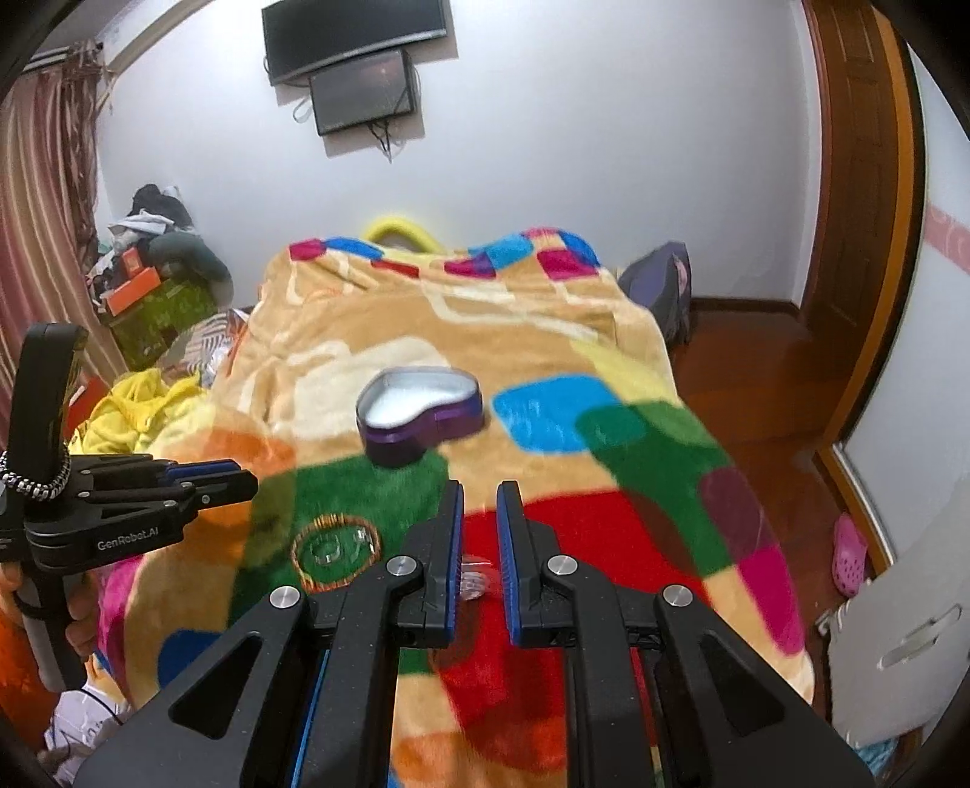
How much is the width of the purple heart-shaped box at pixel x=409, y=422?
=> 9.7 cm
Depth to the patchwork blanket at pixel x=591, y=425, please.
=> 28.5 cm
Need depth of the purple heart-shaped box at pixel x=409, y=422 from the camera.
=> 26.0 cm
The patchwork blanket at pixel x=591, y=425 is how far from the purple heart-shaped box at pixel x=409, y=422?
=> 14.0 cm
